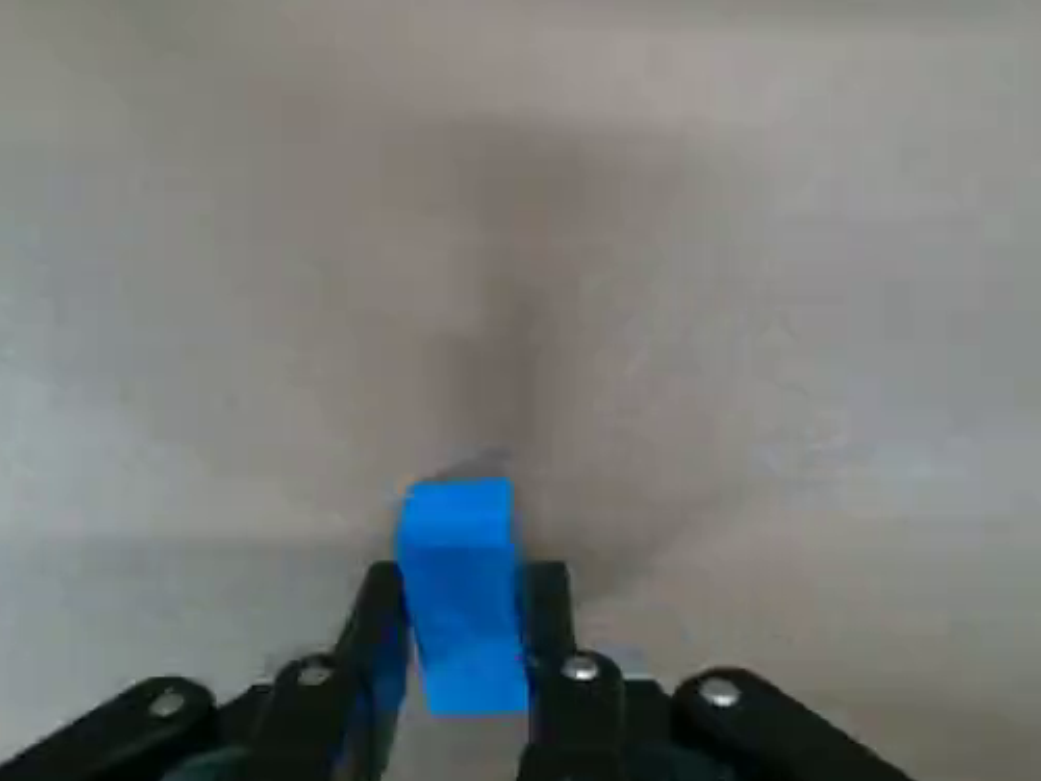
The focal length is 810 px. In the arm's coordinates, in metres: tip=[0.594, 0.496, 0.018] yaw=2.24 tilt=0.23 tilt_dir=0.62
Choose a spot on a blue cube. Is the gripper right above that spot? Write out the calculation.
Blue cube: pixel (454, 565)
Spot straight below the gripper: (472, 596)
Gap right in the image ~ -0.002 m
Gap up in the image ~ 0.019 m
Image right, in the arm's axes = (cos(yaw), sin(yaw)) = (cos(2.24), sin(2.24)) = (-0.620, 0.784)
Image up, in the arm's axes = (-sin(yaw), cos(yaw)) = (-0.784, -0.620)
Move = gap right * image right + gap up * image up = -0.002 * (-0.620, 0.784) + 0.019 * (-0.784, -0.620) = (-0.014, -0.013) m
New position = tip + move = (0.594, 0.496) + (-0.014, -0.013) = (0.580, 0.483) m
Length of the move = sqrt((-0.014)**2 + (-0.013)**2) = 0.019 m
Lined up (within 0.02 m)? 0.019 < 0.02, so yes
